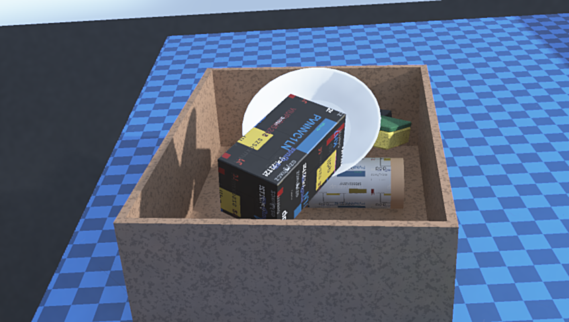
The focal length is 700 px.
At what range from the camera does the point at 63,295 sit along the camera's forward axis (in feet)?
2.394

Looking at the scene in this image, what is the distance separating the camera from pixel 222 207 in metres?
0.692

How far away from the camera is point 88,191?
2803 millimetres

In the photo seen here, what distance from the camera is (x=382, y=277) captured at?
2.024 feet

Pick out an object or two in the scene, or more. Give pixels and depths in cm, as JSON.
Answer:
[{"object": "box", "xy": [282, 161], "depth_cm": 65.1}]

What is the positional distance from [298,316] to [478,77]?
71.1 centimetres

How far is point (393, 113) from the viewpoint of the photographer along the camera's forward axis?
96.5 centimetres

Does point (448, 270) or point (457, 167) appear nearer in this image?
point (448, 270)

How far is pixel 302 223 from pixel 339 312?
9.9 centimetres

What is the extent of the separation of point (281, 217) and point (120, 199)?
31.9 centimetres

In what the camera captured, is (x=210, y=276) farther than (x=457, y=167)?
No

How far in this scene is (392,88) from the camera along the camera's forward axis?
3.114ft

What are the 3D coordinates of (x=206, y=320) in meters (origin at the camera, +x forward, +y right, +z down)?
(0.663, -0.074, 0.151)

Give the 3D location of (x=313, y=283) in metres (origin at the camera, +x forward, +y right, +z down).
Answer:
(0.629, 0.026, 0.110)

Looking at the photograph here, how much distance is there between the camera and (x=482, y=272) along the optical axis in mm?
724

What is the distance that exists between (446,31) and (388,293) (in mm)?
944

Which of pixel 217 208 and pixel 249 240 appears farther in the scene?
pixel 217 208

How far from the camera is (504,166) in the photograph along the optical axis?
92.4cm
